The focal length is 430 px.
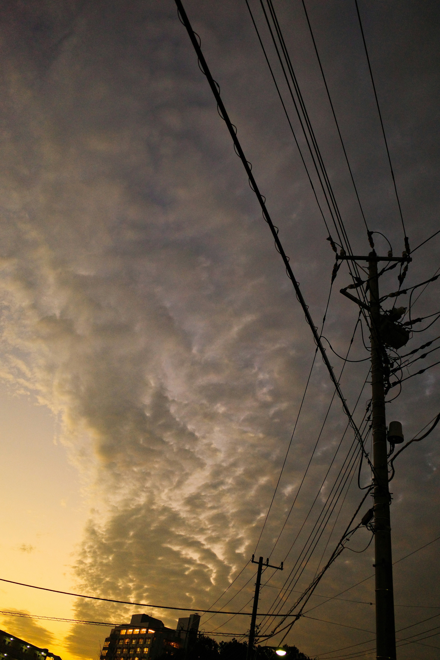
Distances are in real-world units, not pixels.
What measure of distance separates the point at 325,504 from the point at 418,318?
659cm

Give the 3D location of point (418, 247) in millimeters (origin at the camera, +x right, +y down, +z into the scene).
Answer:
(4570, -1902, 9859)

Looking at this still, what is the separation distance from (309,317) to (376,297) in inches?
104

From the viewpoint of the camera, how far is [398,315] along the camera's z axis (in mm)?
9844

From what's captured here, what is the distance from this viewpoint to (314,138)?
24.3 feet

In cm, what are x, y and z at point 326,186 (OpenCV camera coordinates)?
(213, -288, 858)

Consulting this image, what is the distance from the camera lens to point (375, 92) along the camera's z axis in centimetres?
701

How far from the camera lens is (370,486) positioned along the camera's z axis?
8.03m

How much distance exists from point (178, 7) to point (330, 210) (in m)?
5.71

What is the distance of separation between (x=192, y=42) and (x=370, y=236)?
7.41m

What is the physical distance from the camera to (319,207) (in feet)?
29.2

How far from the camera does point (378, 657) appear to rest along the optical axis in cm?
656

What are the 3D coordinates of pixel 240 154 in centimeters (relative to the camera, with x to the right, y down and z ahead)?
(26, -221, 539)

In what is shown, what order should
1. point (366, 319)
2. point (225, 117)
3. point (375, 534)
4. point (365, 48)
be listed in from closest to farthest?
point (225, 117), point (365, 48), point (375, 534), point (366, 319)

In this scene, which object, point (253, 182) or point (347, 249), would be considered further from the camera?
point (347, 249)

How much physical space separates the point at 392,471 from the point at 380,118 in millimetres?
6606

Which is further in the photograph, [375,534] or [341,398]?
[341,398]

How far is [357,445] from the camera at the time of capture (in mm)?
11031

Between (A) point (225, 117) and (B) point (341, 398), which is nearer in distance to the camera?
(A) point (225, 117)

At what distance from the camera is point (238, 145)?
5359 mm

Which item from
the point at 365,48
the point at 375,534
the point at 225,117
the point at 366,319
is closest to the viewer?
the point at 225,117

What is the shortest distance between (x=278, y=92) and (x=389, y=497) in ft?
23.8

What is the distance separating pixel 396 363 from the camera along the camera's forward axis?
31.2ft
